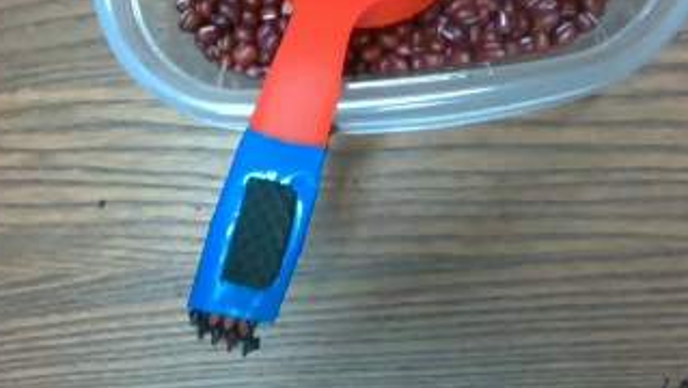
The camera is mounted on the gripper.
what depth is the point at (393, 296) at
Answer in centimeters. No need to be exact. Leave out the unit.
26

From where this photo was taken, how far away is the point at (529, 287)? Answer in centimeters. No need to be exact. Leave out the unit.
25

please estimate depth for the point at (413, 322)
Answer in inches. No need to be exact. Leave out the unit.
10

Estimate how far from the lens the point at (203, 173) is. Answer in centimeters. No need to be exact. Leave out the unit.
26

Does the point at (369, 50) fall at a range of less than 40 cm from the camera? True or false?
True

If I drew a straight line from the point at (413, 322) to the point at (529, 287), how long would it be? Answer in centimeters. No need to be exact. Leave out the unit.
4

